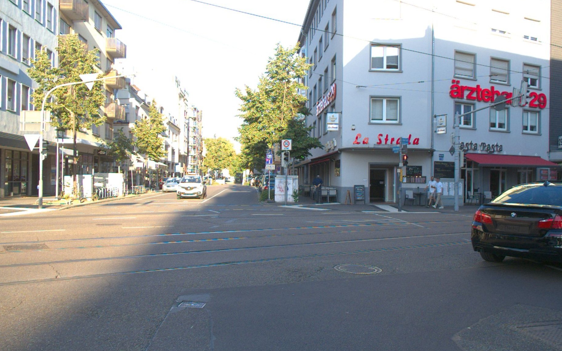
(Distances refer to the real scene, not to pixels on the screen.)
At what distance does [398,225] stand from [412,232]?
213 cm

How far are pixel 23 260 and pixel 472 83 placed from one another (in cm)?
2999

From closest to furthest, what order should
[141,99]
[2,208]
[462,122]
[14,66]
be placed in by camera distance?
[2,208]
[14,66]
[462,122]
[141,99]

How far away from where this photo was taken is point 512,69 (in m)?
34.0

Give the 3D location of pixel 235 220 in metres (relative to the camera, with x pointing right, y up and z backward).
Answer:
(-1.61, -1.50, -17.46)

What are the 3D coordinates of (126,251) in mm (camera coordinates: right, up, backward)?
(-3051, -1424, -9738)

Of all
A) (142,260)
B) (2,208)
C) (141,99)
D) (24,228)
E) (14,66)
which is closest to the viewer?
(142,260)

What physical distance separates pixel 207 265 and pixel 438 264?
13.3 feet

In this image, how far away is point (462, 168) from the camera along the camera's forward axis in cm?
3196

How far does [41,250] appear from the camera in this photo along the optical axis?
9.81 metres

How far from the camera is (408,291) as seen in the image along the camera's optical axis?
662cm

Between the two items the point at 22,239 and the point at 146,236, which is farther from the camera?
the point at 146,236

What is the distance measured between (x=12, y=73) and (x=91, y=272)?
2620 centimetres

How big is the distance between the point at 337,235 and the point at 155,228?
5317 millimetres

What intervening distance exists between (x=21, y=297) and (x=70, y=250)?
3983 mm

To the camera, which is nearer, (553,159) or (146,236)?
(146,236)

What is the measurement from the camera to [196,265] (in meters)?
8.24

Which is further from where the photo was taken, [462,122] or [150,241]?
[462,122]

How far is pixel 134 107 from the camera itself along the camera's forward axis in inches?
2375

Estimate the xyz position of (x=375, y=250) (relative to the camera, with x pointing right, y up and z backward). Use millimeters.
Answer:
(1971, -1487, -10346)

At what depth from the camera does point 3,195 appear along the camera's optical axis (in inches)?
1112

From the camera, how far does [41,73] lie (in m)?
27.8

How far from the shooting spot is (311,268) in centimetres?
807
